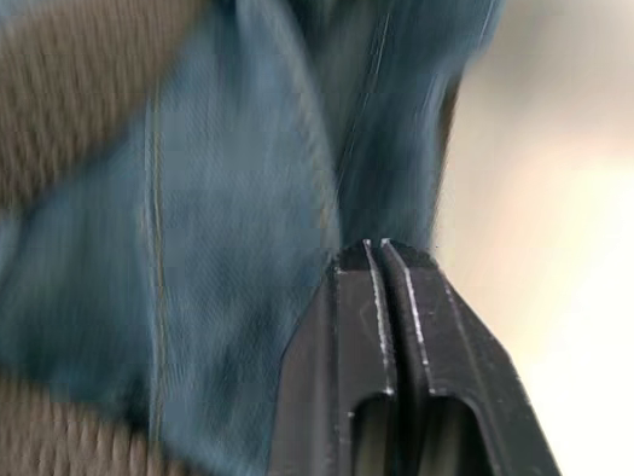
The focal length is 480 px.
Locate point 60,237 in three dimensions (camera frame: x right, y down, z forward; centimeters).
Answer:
(-6.6, 0.0, 12.6)

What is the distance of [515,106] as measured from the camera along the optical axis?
138 millimetres

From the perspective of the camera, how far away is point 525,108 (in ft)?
0.451

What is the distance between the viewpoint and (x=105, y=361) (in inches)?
4.55

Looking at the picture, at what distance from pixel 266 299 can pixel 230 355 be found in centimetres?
1.4

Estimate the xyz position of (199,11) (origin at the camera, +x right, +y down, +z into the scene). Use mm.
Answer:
(-33, -64, 134)

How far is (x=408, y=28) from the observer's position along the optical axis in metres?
0.133

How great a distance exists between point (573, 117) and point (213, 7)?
108mm

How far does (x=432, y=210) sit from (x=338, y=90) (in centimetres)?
4.2

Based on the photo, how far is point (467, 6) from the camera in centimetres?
13.4

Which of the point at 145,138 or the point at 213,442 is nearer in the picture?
the point at 213,442

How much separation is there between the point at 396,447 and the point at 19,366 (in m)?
0.101

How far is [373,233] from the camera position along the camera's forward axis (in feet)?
0.350

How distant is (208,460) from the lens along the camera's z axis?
0.095m

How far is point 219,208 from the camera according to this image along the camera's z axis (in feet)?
0.380

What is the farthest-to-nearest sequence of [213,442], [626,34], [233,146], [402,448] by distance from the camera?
[626,34], [233,146], [213,442], [402,448]

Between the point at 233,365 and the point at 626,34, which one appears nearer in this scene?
the point at 233,365

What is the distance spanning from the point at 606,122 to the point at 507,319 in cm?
7.0

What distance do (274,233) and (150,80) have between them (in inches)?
2.39

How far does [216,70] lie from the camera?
13.0 centimetres

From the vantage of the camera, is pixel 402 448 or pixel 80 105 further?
pixel 80 105

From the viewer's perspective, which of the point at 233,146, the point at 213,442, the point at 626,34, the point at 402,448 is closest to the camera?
the point at 402,448

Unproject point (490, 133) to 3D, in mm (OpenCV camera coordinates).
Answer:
(50, -30, 133)
